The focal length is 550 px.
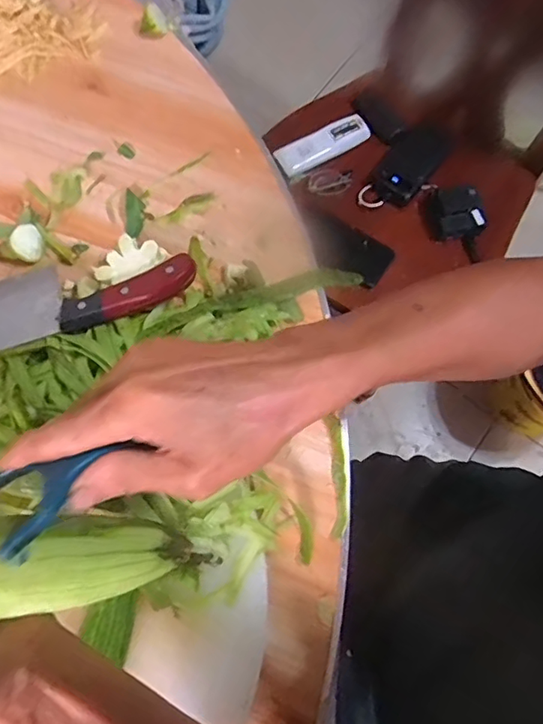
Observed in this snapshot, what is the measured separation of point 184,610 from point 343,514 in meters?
0.140

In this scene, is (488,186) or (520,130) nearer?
(488,186)

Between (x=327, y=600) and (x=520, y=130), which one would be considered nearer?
(x=327, y=600)

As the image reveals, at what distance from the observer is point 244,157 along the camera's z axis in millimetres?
524

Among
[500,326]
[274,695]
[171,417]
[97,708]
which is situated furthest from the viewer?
[274,695]

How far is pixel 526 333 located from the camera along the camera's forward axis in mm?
356

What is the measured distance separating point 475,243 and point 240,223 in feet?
1.470

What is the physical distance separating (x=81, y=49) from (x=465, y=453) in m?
0.974

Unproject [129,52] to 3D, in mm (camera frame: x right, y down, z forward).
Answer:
(-143, -312, 558)

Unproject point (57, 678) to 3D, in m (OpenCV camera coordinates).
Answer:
(-0.111, 0.164, 0.286)

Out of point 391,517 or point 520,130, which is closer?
point 391,517

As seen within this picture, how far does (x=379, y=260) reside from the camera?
813 mm

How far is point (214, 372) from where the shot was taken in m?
0.272

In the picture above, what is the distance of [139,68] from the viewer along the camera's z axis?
0.556m

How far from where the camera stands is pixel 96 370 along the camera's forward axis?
0.408 m

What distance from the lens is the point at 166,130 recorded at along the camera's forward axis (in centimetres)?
54.1

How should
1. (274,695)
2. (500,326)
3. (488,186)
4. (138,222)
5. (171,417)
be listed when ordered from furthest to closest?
1. (488,186)
2. (138,222)
3. (274,695)
4. (500,326)
5. (171,417)

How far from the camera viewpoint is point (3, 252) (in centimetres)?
49.2

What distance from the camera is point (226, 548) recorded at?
40.3 centimetres

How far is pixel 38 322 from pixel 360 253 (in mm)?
507

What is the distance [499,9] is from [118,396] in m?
1.196

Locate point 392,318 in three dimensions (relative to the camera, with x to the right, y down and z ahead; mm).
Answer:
(71, -26, 326)

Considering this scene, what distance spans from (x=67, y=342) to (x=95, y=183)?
0.610ft
